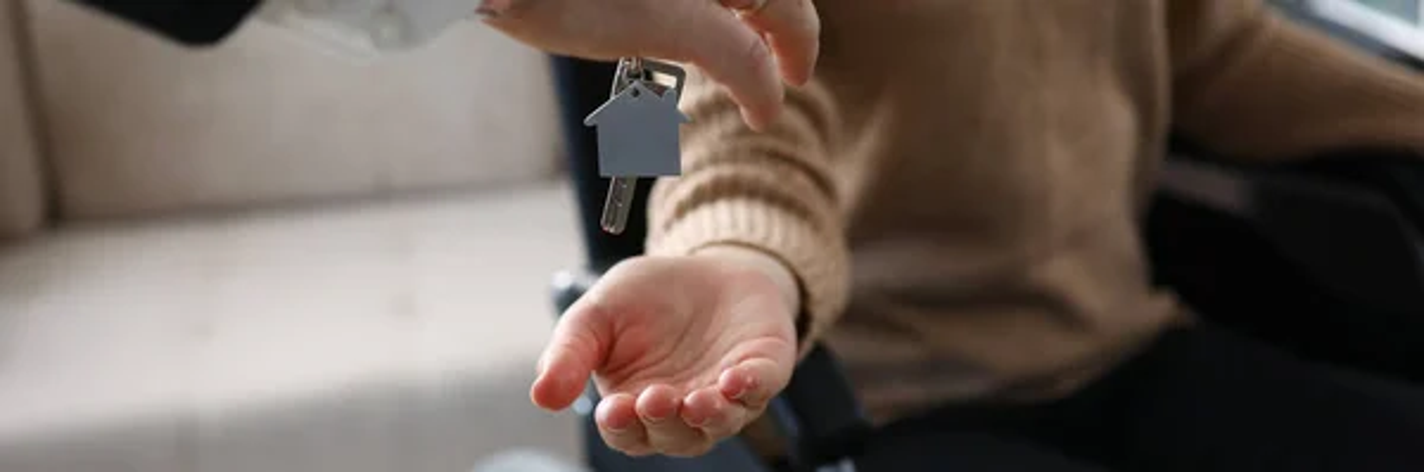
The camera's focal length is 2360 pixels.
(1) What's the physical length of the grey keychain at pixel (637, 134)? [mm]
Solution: 64 mm
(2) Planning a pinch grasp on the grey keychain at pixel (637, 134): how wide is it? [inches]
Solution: 1.4 in
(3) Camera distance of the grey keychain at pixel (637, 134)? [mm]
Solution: 862 mm
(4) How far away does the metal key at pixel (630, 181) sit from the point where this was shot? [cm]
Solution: 91.4 cm
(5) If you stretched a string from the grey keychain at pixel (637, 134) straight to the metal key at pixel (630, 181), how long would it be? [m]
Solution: 0.054 m
